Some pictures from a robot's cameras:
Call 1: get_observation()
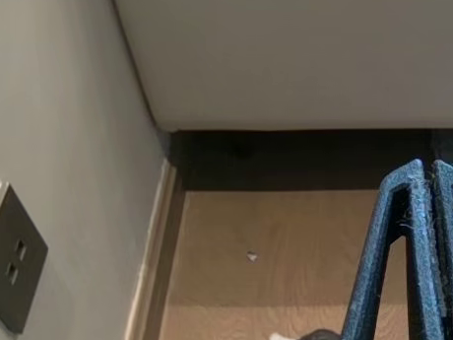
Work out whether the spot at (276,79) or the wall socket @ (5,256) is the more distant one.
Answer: The spot at (276,79).
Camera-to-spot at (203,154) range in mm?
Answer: About 1093 millimeters.
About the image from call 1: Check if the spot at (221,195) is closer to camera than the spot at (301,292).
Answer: No.
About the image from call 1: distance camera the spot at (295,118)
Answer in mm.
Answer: About 875 millimeters.
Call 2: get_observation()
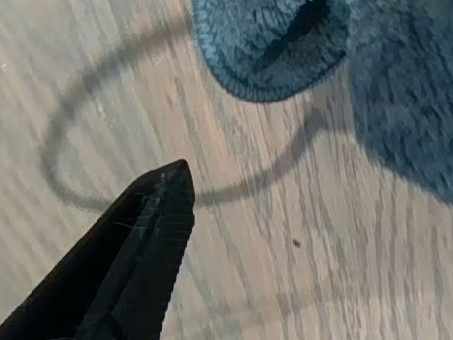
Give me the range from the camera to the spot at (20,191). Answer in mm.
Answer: About 258 millimeters.
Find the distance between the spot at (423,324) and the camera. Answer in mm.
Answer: About 235 millimeters.
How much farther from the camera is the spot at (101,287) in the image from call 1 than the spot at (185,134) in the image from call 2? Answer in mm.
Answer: 504 millimeters.
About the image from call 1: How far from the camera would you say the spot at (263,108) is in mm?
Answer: About 870 millimeters.
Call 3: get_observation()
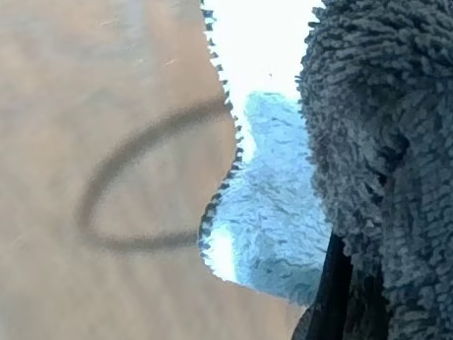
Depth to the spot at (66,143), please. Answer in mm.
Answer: About 247 millimeters.
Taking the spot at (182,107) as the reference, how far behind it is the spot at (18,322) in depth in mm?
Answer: About 79 millimeters.
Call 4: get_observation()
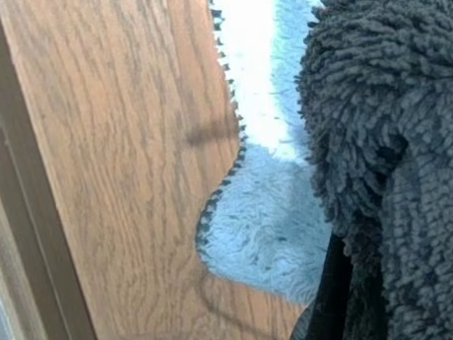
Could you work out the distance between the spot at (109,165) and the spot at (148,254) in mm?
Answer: About 77 millimeters.
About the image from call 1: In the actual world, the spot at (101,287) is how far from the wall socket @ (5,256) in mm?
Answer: About 218 millimeters.
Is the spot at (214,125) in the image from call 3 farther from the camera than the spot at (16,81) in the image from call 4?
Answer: No.
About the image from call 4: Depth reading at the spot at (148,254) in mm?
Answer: About 536 millimeters.
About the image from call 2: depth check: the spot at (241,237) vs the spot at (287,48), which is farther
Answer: The spot at (241,237).
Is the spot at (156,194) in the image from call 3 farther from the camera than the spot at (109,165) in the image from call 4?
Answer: No.
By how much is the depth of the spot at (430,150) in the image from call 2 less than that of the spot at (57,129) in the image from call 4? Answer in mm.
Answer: 404 millimeters.
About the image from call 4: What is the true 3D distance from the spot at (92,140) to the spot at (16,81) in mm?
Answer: About 63 millimeters.
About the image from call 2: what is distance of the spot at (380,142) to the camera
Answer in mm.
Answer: About 114 millimeters.
